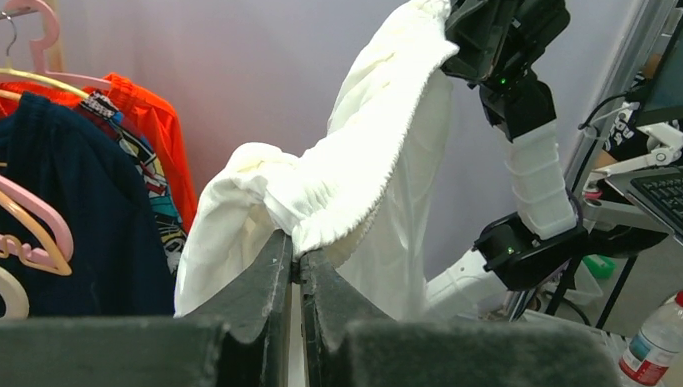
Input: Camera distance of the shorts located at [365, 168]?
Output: roughly 16 centimeters
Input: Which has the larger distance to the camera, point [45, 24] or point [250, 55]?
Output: point [250, 55]
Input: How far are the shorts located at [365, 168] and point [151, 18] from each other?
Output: roughly 86 centimeters
